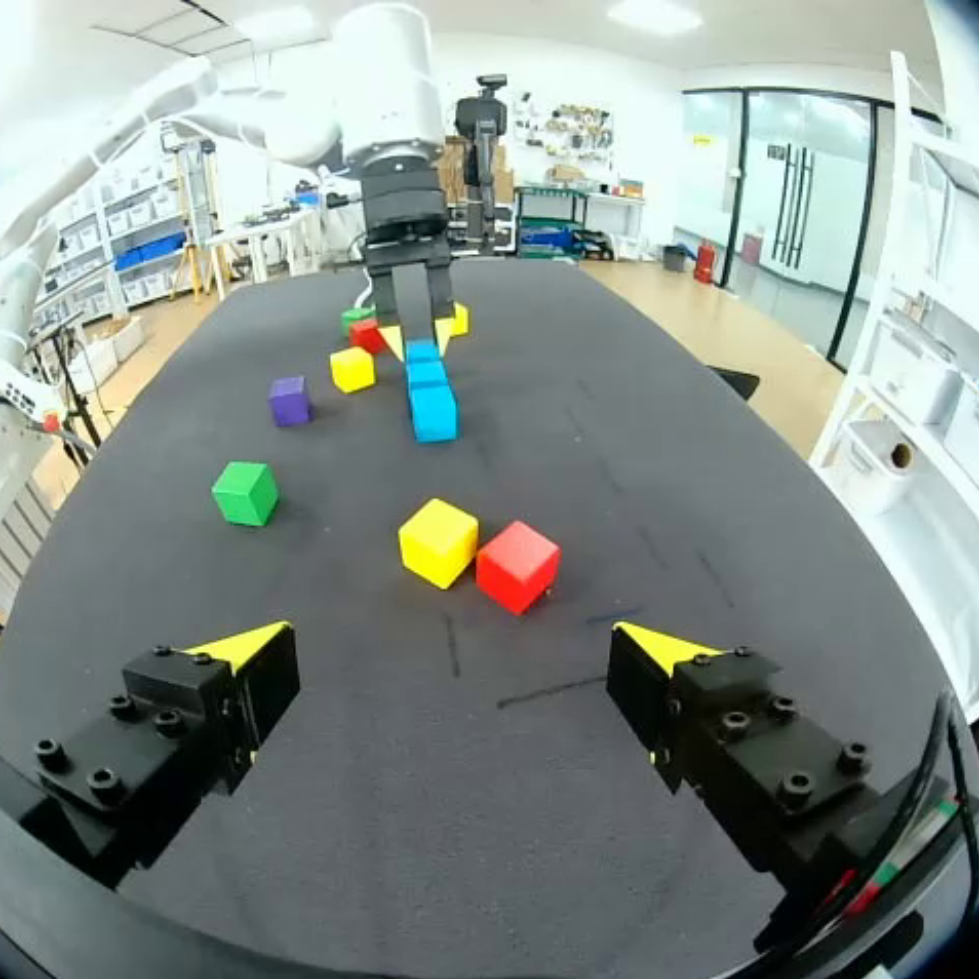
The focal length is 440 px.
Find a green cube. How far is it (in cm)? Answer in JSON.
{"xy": [247, 487], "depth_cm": 24.3}
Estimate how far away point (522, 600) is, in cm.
20.6
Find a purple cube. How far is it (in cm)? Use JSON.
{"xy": [288, 399], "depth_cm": 33.0}
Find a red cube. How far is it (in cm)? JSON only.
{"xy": [518, 563], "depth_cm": 20.3}
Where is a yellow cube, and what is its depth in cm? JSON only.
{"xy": [440, 538], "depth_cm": 21.6}
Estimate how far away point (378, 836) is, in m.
0.129
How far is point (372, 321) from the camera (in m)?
0.445
